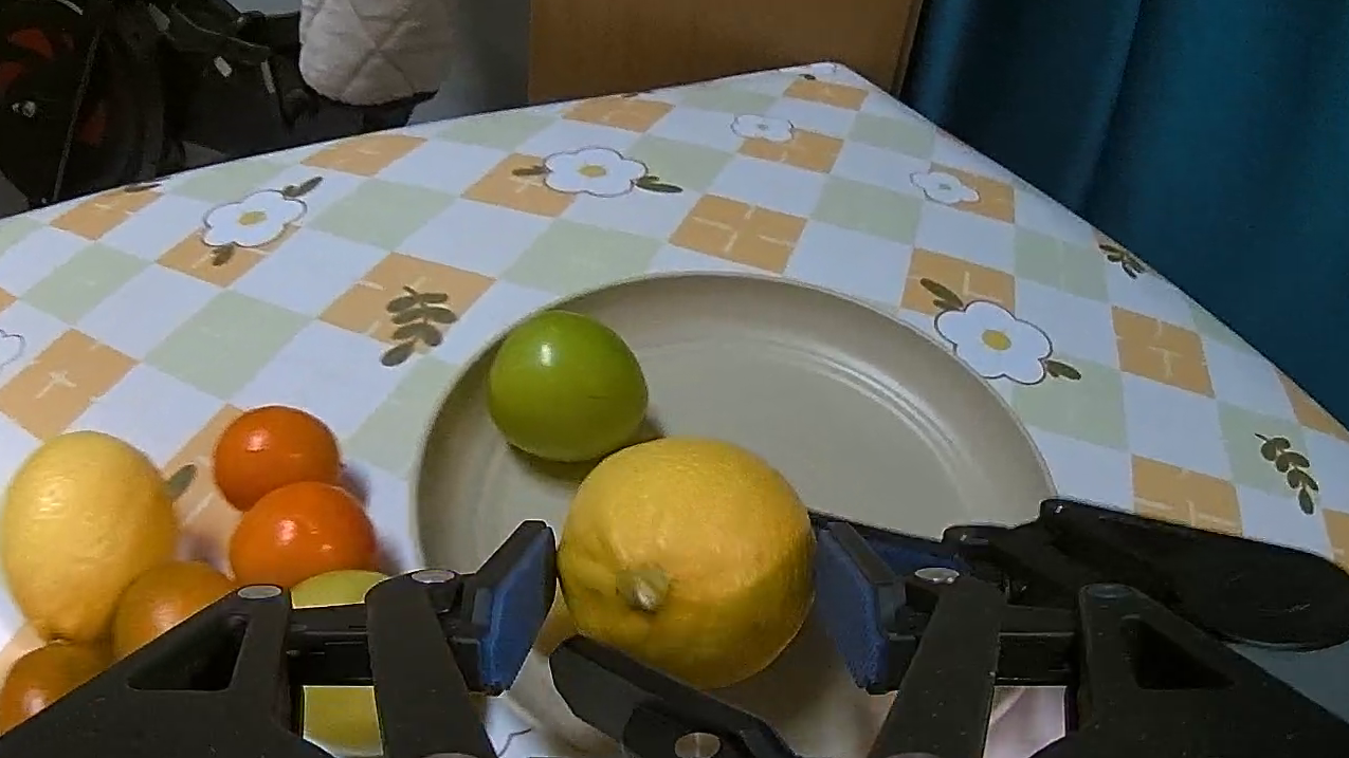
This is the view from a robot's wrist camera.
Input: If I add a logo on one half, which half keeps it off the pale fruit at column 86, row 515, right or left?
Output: Right.
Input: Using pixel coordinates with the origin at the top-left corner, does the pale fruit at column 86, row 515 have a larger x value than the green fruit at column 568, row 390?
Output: No.
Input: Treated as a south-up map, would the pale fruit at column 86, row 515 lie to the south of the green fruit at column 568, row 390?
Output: No.
